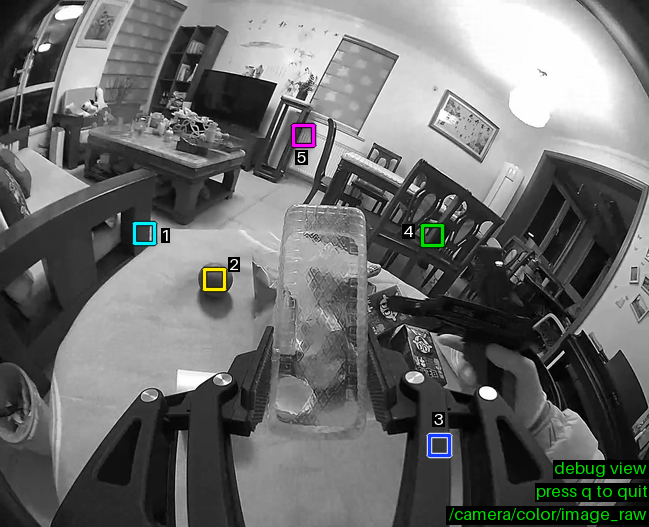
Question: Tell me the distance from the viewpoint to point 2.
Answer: ~24.1 cm

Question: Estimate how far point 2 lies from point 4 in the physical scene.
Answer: ~167.2 cm

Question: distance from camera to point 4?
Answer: ~162.0 cm

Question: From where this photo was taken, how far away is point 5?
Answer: ~321.6 cm

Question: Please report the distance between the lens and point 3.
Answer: ~4.6 cm

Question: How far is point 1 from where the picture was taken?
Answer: ~84.9 cm

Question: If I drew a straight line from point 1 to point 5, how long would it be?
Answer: ~302.5 cm

